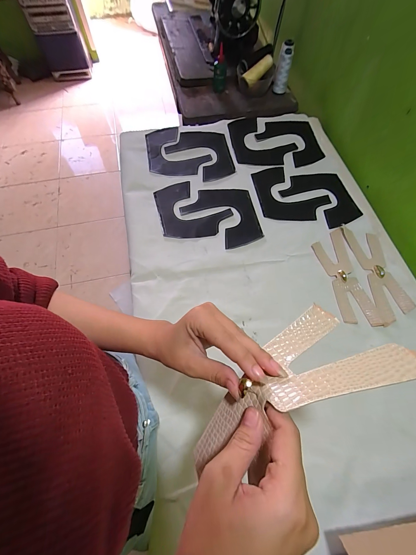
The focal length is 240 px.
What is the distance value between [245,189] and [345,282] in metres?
0.332

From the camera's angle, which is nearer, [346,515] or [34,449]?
[34,449]

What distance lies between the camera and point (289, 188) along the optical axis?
64.1cm

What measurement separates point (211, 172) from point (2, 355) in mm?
630

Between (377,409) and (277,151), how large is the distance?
0.654 metres

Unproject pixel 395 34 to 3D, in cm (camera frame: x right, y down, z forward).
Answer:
(40.5, -52.6, 53.0)

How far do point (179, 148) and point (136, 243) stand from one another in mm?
333

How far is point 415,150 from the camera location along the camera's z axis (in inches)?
20.31

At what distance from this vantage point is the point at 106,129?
1876 mm

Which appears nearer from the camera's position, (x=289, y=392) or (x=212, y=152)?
(x=289, y=392)

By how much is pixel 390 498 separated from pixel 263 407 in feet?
1.249

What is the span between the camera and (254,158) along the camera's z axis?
686 mm

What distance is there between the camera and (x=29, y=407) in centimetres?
14.5

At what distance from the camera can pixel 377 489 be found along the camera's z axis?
1.236ft

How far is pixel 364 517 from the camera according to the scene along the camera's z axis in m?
0.360

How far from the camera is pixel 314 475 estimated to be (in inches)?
15.22

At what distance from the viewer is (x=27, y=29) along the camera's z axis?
174.7cm

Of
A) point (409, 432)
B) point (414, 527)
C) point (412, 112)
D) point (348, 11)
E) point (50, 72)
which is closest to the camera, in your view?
point (414, 527)

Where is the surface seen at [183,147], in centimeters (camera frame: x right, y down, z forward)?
(-7.2, -37.3, 70.4)

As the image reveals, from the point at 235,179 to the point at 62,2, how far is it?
221.4cm

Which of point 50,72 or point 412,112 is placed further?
point 50,72

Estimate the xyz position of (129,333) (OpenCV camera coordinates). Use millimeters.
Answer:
(-86, 62, 269)

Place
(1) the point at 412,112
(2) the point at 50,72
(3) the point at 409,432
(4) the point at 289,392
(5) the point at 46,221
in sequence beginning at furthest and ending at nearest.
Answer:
(2) the point at 50,72 → (5) the point at 46,221 → (1) the point at 412,112 → (3) the point at 409,432 → (4) the point at 289,392
